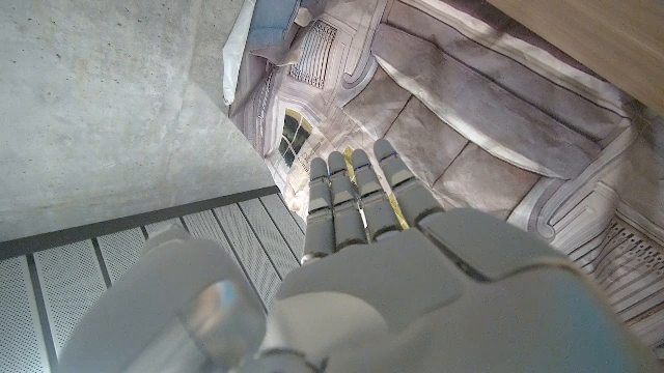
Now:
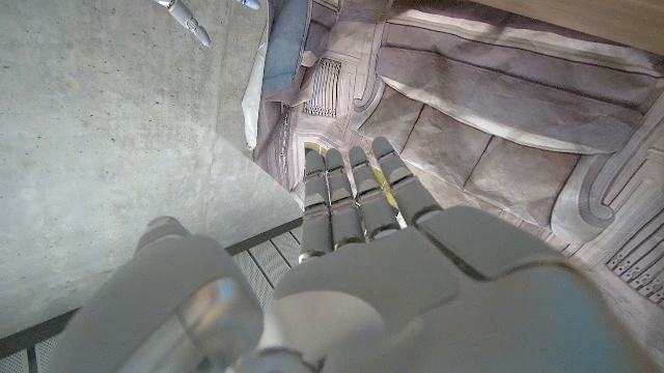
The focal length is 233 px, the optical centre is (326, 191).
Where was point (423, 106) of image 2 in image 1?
[411, 97]
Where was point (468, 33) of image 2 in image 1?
[468, 31]
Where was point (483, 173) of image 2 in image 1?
[453, 176]
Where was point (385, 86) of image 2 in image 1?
[377, 67]
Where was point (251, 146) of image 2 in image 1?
[228, 101]
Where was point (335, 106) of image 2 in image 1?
[323, 76]
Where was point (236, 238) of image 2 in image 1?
[200, 195]
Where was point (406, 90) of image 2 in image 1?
[397, 76]
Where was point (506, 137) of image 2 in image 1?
[481, 145]
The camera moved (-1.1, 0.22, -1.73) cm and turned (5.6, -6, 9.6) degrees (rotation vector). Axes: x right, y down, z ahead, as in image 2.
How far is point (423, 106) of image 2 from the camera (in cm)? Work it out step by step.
Same point in image 1: (411, 97)
Lens distortion: small, but non-square pixels can throw off triangulation
Depth by eye ~ 63.3 cm
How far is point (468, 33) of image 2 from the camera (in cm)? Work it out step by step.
Same point in image 1: (468, 31)
Lens distortion: small, but non-square pixels can throw off triangulation
Depth by eye ~ 55.4 cm
